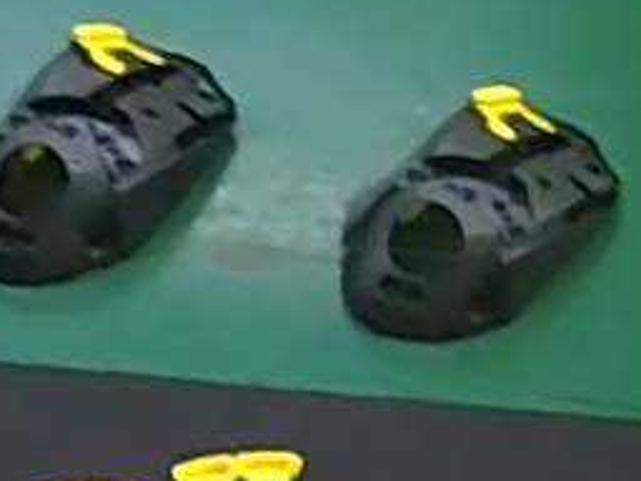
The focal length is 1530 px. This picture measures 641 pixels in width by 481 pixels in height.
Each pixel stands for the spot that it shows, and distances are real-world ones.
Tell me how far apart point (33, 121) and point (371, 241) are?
12.2 centimetres

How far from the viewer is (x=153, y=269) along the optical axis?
0.539 meters

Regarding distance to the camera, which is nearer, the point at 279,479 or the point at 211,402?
the point at 279,479

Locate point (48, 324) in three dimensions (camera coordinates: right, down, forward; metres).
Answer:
(-0.091, 0.029, 0.521)

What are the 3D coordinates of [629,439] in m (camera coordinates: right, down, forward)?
(0.097, 0.062, 0.474)

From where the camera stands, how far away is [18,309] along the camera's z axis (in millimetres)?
523

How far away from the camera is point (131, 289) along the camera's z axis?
532 millimetres

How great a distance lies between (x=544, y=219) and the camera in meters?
0.524

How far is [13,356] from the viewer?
0.511 m

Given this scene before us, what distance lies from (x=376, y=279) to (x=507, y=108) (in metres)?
0.094

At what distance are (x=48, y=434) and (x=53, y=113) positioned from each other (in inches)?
4.41

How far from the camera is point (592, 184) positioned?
0.545 meters

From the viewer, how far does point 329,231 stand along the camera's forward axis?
546 millimetres

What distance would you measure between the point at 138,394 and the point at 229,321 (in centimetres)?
4.1

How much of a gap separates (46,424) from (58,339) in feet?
0.101

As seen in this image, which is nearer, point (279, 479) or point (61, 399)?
point (279, 479)

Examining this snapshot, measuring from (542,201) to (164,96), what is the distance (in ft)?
0.459

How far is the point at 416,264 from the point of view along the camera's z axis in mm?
510

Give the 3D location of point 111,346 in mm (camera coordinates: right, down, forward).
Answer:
(-70, 36, 516)

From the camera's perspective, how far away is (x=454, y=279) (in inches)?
19.91
